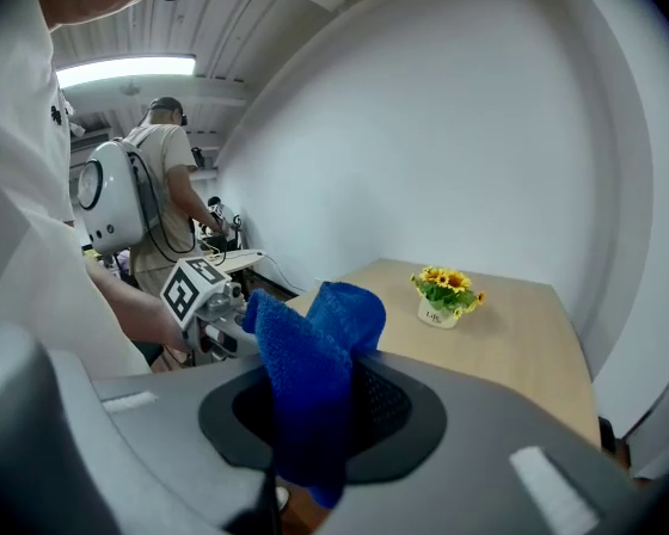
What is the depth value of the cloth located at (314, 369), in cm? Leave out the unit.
7.1
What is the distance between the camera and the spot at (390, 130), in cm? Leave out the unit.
90.8
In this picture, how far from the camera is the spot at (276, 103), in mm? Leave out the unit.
1463
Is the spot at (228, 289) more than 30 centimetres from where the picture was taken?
Nope.
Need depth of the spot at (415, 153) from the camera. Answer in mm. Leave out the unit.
869
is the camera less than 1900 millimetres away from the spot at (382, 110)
Yep.
